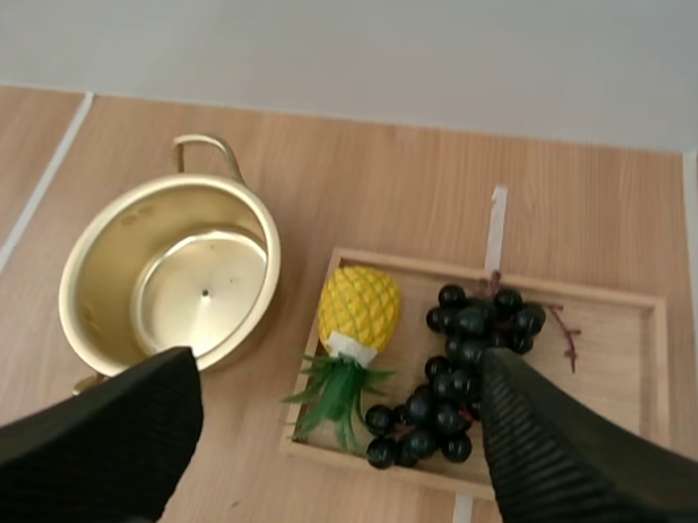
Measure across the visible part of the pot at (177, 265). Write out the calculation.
Real size ≈ 16.7 cm
Edge pixels: (62, 275), (278, 237)
Apparent size = √((278 - 62)² + (275 - 237)²) = 219 px
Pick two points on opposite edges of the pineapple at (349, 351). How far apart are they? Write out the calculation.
Real size ≈ 10.9 cm
Edge pixels: (325, 420), (378, 270)
Apparent size = √((378 - 325)² + (420 - 270)²) = 159 px
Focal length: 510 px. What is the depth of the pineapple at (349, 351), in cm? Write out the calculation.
Distance = focal length × real size / apparent size = 510 × 10.9 / 159 = 35.0 cm
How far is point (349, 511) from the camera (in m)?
0.357
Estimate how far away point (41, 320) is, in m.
0.444
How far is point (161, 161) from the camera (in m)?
0.511
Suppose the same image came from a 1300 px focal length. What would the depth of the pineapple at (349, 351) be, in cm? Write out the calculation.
Distance = focal length × real size / apparent size = 1300 × 10.9 / 159 = 89.1 cm
